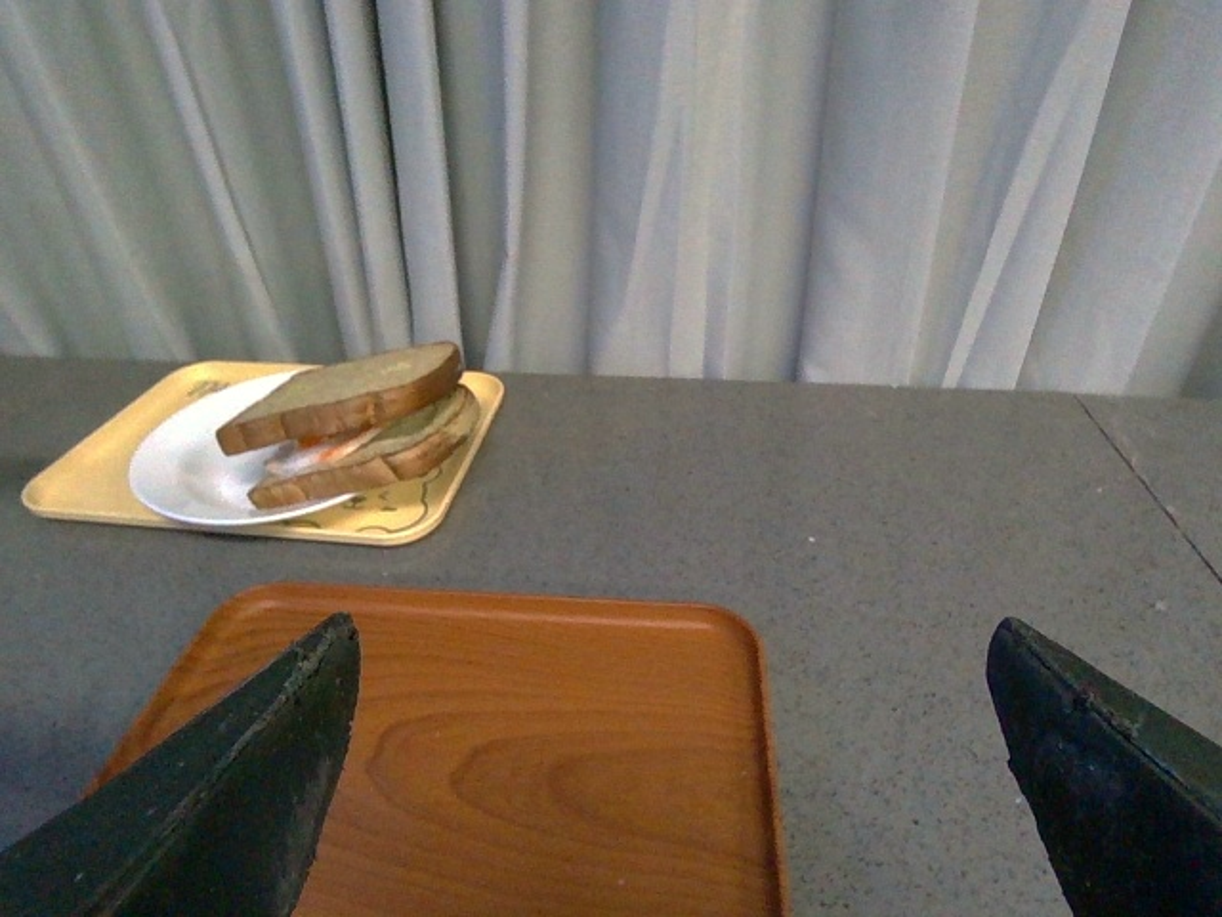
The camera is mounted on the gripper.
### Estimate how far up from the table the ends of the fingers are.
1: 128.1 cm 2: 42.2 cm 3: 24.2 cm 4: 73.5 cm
3

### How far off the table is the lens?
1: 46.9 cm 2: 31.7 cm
2

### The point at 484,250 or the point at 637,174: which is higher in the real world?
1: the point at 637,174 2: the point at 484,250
1

